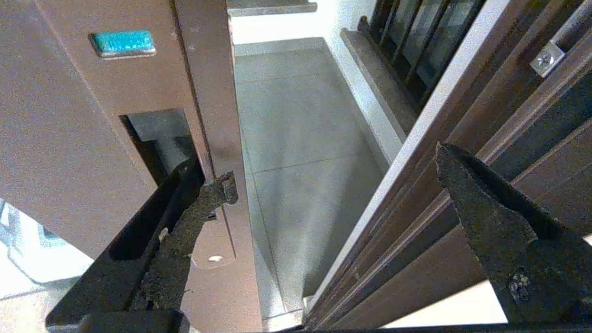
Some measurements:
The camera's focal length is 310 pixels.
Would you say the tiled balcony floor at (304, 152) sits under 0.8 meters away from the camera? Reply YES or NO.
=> NO
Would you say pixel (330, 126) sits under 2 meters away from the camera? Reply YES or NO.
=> YES
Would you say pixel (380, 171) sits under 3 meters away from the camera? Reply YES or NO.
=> YES
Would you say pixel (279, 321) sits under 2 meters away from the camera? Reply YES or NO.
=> YES
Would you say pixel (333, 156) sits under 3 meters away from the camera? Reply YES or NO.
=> YES
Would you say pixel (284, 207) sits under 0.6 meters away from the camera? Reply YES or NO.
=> NO
